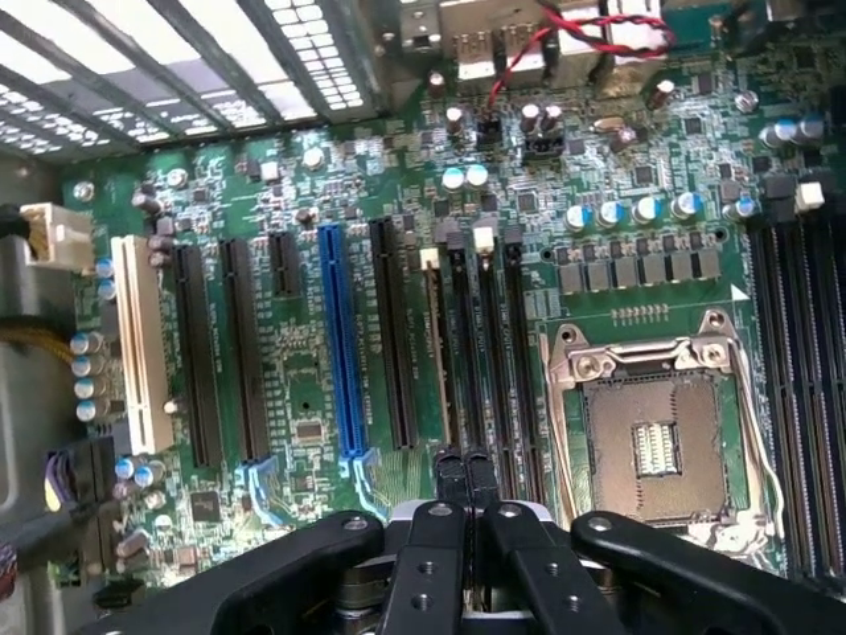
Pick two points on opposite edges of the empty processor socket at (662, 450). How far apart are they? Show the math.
Physical span ≈ 4.8 cm
Endpoints: (592, 457), (719, 445)
Span in the image = √((719 − 592)² + (457 − 445)²) = 128 px
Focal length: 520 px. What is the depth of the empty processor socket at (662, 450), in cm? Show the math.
Depth = focal length × physical span / span in the image = 520 × 4.8 / 128 = 19.5 cm
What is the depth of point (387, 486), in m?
0.21
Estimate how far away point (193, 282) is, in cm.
20.8
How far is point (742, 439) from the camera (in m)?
0.20
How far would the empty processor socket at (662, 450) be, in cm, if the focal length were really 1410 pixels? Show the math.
Depth = focal length × physical span / span in the image = 1410 × 4.8 / 128 = 52.9 cm
